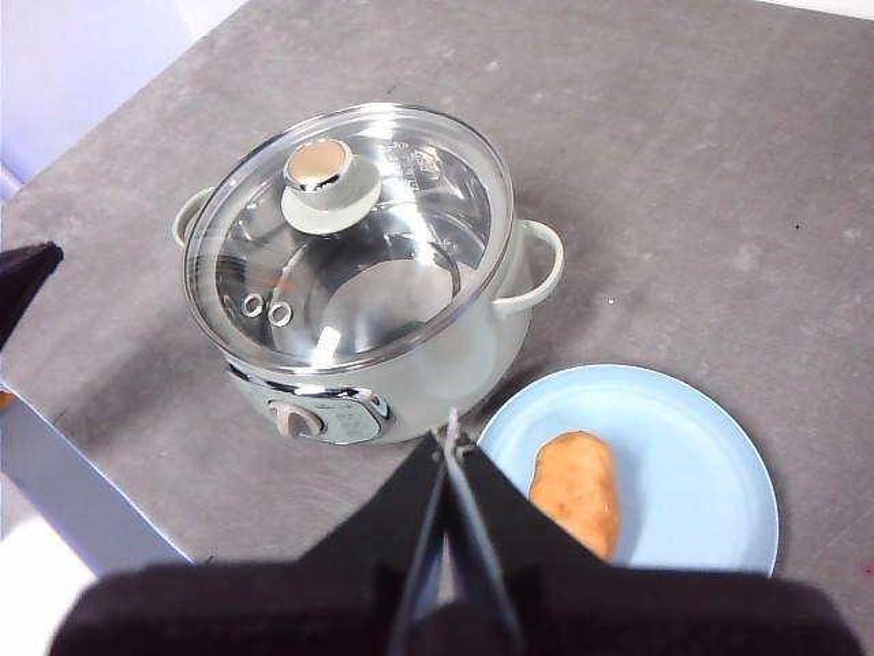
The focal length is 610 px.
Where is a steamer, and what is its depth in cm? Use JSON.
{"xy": [473, 358], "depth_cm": 42.5}
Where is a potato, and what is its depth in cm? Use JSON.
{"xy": [576, 489], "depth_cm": 38.7}
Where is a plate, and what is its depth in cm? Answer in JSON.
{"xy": [691, 458], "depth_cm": 43.2}
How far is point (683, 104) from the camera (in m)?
0.616
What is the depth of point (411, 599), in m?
0.082
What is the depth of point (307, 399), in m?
0.399
